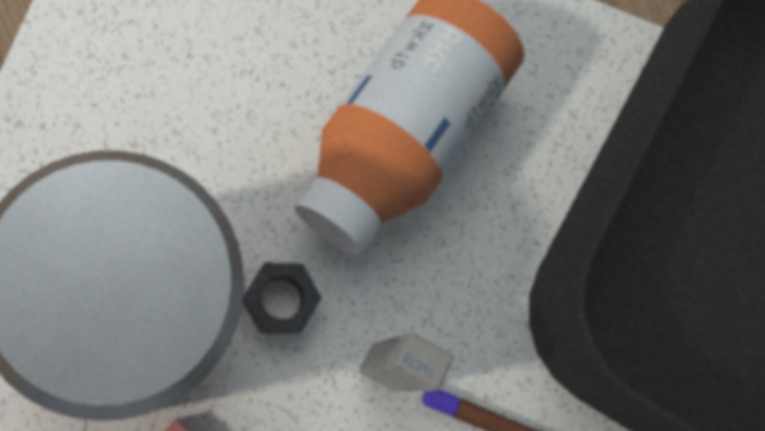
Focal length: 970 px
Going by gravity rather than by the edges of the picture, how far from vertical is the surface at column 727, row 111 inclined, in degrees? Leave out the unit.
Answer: 90
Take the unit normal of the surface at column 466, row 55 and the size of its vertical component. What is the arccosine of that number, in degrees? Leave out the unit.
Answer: 7
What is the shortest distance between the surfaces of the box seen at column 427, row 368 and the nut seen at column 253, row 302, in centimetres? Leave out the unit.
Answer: 2.7
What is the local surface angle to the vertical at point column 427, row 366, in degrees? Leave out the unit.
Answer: 90
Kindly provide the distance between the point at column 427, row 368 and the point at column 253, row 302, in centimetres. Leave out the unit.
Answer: 7.7
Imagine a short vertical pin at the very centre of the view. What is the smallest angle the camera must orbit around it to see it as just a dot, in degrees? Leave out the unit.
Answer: 17
